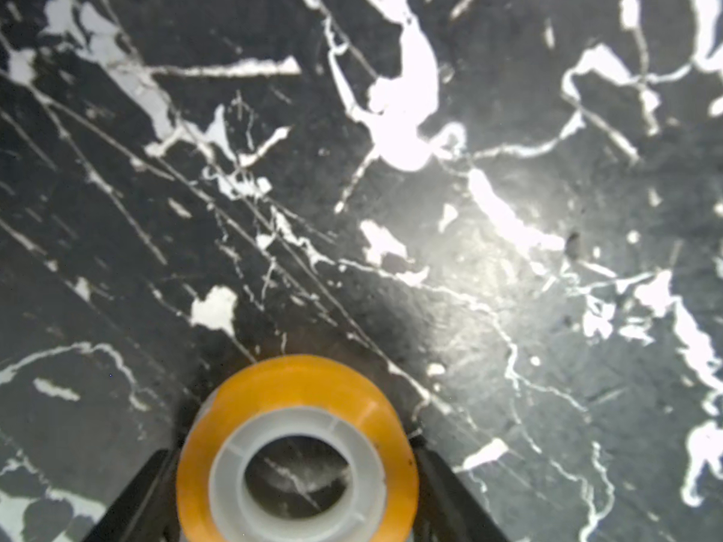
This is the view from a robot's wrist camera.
- i need the depth for the orange tape roll at pixel (x=290, y=384)
- 8.1 cm.
- i need the depth for the spot at pixel (x=313, y=456)
- 9.8 cm.
- i need the depth for the spot at pixel (x=689, y=206)
- 9.4 cm.
- i need the depth for the spot at pixel (x=66, y=302)
- 8.2 cm.
- i need the depth for the spot at pixel (x=183, y=101)
- 7.6 cm.
- i need the depth for the spot at pixel (x=238, y=56)
- 7.5 cm.
- Measure how far the orange tape roll at pixel (x=290, y=384) and the spot at pixel (x=689, y=206) are from each other.
- 8.8 cm.
- Distance of the spot at pixel (x=183, y=101) relative to the spot at pixel (x=313, y=456)?
- 8.0 cm.
